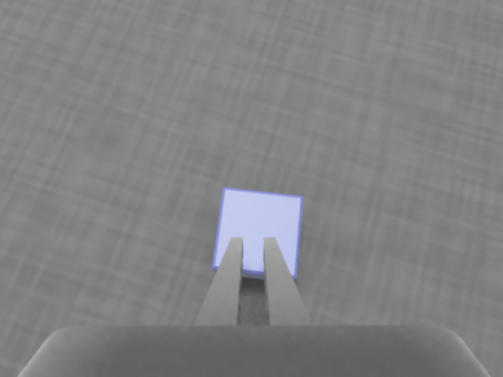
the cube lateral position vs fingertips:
0.2 cm to the right.
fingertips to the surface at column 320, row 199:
9.1 cm.
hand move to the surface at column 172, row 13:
5.1 cm to the left, then 9.6 cm up, then 14.2 cm forward.
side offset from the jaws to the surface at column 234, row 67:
1.1 cm to the left.
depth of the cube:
18.9 cm.
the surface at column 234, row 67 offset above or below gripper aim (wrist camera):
6.3 cm up.
